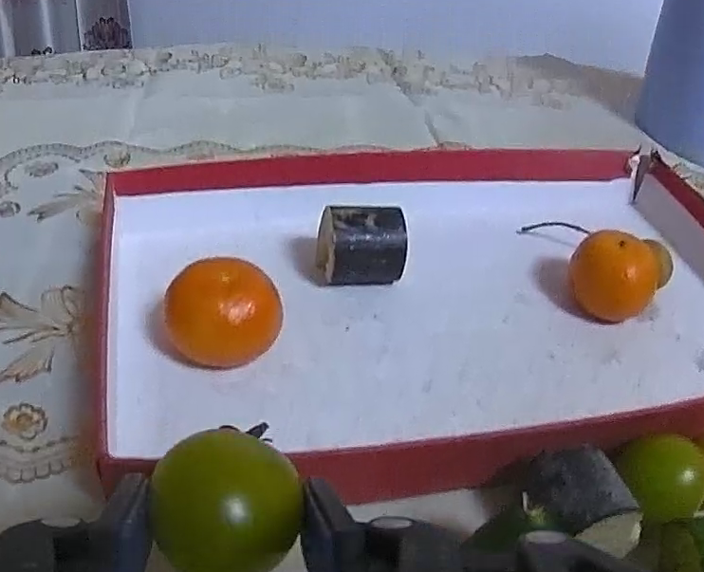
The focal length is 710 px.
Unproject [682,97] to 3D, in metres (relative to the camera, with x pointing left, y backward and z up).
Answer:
(-0.269, -0.510, 0.150)

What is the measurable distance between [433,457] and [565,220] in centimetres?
22.2

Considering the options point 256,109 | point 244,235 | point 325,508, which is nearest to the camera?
point 325,508

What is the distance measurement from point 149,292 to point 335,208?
89 mm

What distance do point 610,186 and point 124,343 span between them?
294 mm

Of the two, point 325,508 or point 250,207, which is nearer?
point 325,508

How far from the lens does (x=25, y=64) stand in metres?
0.570

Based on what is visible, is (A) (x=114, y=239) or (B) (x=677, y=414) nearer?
(B) (x=677, y=414)

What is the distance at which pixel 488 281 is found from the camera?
33.2 centimetres

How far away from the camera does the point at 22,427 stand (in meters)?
0.229

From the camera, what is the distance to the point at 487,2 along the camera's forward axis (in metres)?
1.131

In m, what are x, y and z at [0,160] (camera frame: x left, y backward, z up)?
(0.219, -0.404, 0.082)

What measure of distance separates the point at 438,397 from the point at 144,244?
16.0cm

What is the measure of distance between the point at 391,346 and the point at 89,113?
0.309 m

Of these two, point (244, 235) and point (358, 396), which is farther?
point (244, 235)

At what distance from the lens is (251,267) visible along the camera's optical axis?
0.874 ft

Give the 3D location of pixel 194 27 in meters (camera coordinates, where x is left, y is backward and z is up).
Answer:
(0.279, -1.238, 0.485)

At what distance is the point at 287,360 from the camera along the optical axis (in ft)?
0.894

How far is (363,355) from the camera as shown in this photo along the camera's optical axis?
280mm

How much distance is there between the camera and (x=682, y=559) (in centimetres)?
18.9

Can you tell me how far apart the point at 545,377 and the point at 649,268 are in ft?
0.253

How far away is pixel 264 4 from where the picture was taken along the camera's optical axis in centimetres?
119.3

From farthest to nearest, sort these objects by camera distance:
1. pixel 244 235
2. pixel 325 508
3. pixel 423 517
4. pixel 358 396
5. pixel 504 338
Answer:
1. pixel 244 235
2. pixel 504 338
3. pixel 358 396
4. pixel 423 517
5. pixel 325 508
